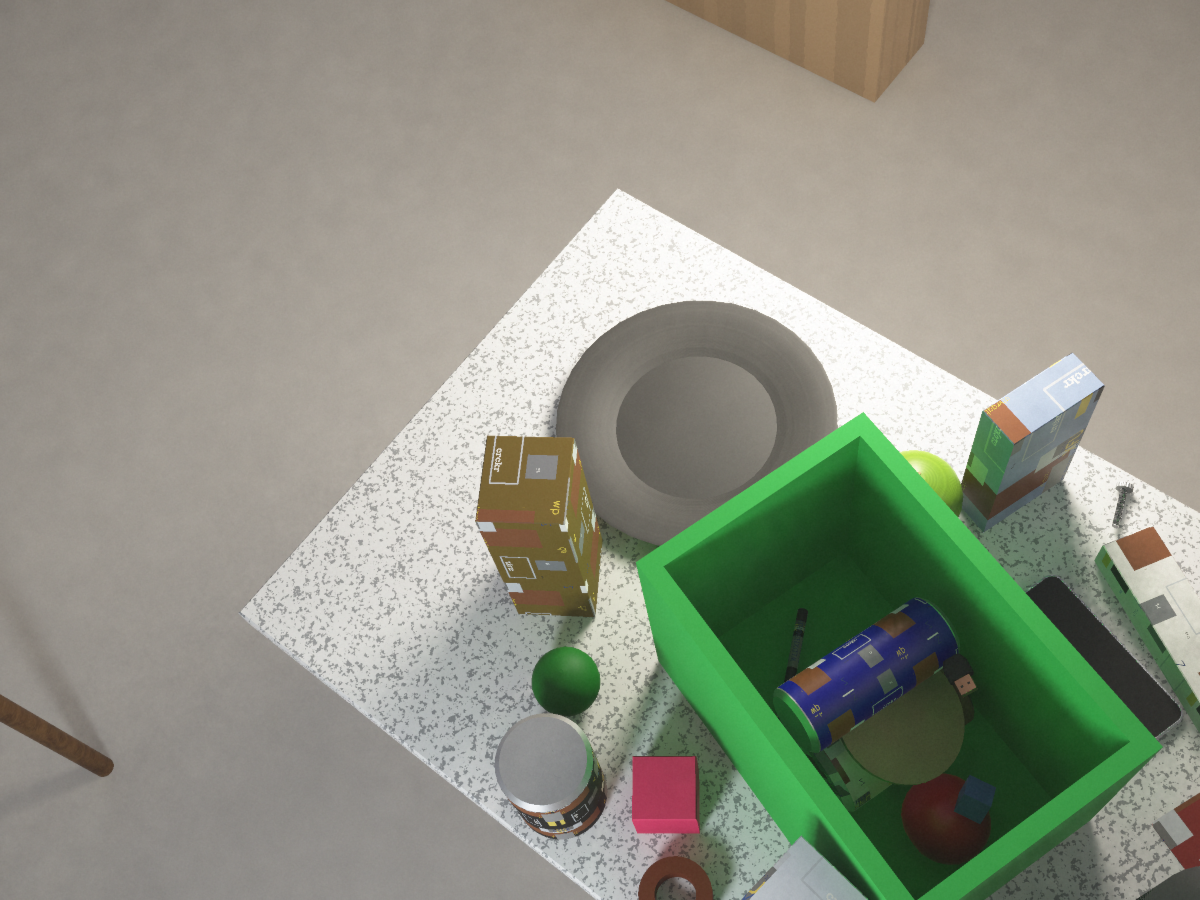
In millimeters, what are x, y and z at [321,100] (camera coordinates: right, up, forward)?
(-508, 638, 2507)

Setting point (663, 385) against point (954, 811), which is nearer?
point (954, 811)

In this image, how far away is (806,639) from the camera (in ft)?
3.77

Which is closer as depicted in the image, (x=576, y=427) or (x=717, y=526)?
(x=717, y=526)

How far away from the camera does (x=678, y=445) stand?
1242 mm

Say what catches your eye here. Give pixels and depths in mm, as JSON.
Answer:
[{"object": "plate", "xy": [690, 412], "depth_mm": 1256}, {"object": "ball", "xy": [565, 681], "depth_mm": 1100}]

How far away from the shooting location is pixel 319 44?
8.433 feet

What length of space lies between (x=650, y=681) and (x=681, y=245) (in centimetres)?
44.1

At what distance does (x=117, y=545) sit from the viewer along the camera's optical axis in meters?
2.14

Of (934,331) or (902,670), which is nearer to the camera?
(902,670)

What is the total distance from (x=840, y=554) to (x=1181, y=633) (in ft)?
0.90

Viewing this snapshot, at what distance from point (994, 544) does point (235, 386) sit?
1.44m

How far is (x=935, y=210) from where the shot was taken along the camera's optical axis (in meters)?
2.25

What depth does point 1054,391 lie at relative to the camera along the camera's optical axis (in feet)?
3.43

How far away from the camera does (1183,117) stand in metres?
2.28

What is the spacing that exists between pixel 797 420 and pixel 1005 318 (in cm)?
103.8

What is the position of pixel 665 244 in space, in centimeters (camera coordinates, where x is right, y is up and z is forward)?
(6.4, 20.2, 134.7)

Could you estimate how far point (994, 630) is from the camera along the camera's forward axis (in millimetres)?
971
